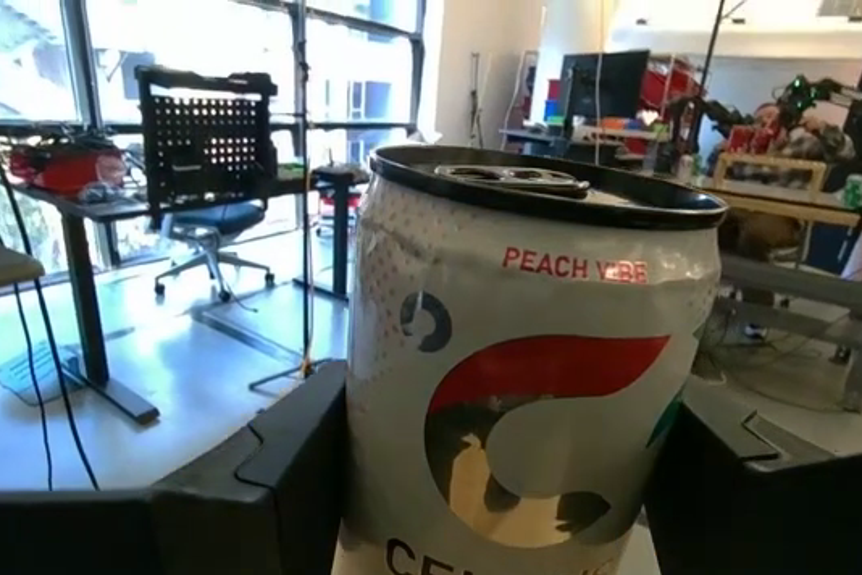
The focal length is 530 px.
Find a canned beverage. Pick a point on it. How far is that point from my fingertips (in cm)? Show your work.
Where the fingertips would meet: pixel (473, 386), depth: about 11.0 cm
Canned beverage: pixel (535, 289), depth: about 6.2 cm
Ahead = object depth - fingertip depth = 6.2 - 11.0 = -4.8 cm
Right of the fingertips: about 0.3 cm
Down from the fingertips: about -2.0 cm
Distance = sqrt(ahead^2 + right^2 + down^2) = sqrt((-4.8)^2 + 0.3^2 + (-2.0)^2) = 5.2 cm
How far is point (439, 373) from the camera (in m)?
0.069
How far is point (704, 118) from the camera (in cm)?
307.4
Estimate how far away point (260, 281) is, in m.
3.330
